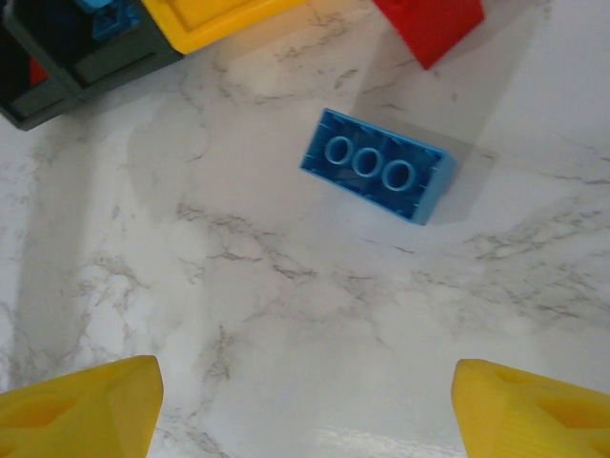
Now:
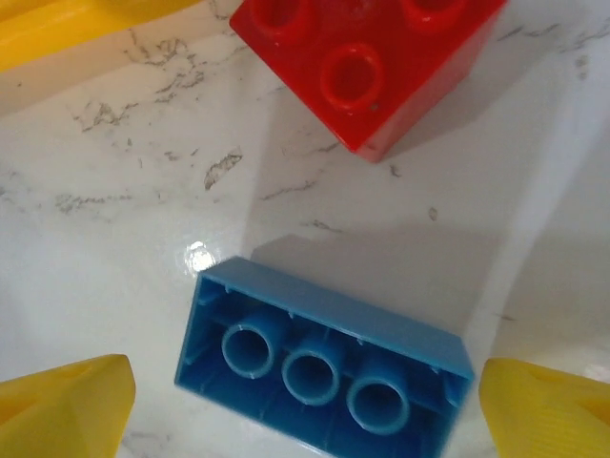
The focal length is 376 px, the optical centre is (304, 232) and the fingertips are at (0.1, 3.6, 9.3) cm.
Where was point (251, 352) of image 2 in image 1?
[340, 152]
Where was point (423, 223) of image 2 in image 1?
[448, 103]
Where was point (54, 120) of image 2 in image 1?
[265, 56]
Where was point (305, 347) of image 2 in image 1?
[367, 147]
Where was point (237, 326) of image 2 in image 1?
[336, 138]
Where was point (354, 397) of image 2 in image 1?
[387, 172]
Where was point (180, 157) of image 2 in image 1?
[325, 72]
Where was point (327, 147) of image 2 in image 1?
[402, 63]
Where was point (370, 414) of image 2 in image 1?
[394, 181]
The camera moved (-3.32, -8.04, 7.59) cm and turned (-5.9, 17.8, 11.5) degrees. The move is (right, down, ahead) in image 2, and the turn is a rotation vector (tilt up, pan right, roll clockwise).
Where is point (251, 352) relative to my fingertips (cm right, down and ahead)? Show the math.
Same point in image 1: (340, 152)
Lens distortion: small
With the camera's turn undone = (340, 152) rotated by (5.9, -17.8, -11.5) degrees = (200, 114)
Parallax in y = 114 − 352 = -238 px
Pixels from centre = 114 − 232 = -118 px
Depth = (focal length × move down − pixels from centre × move ahead) / parallax = (376 × (-8.04) − (-118) × 7.59) / (-238) = (-3023.04 − (-895.62)) / (-238) = -2127.42 / (-238) = 8.9 cm
Right of the camera = (x − centre x) × depth / focal length = (251 − 304) × 8.9 / 376 = -1.3 cm
Down from the camera = (y − centre y) × depth / focal length = (352 − 232) × 8.9 / 376 = 2.8 cm
Offset = (right, down, depth) − fingertips = (-1.3, 2.8, 8.9) − (0.1, 3.6, 9.3) = (-1.4, -0.8, -0.4) cm
Between the fingers? yes
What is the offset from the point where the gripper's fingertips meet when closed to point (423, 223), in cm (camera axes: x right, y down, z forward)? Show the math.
Same point in image 1: (448, 103)
Lens distortion: small
With the camera's turn undone = (448, 103) rotated by (5.9, -17.8, -11.5) degrees = (297, 52)
Parallax in y = 52 − 223 = -171 px
Pixels from centre = 52 − 232 = -180 px
Depth = (focal length × move down − pixels from centre × move ahead) / parallax = (376 × (-8.04) − (-180) × 7.59) / (-171) = (-3023.04 − (-1366.2)) / (-171) = -1656.84 / (-171) = 9.7 cm
Right of the camera = (x − centre x) × depth / focal length = (423 − 304) × 9.7 / 376 = 3.1 cm
Down from the camera = (y − centre y) × depth / focal length = (223 − 232) × 9.7 / 376 = -0.2 cm
Offset = (right, down, depth) − fingertips = (3.1, -0.2, 9.7) − (0.1, 3.6, 9.3) = (3.0, -3.8, 0.4) cm
Between the fingers? no
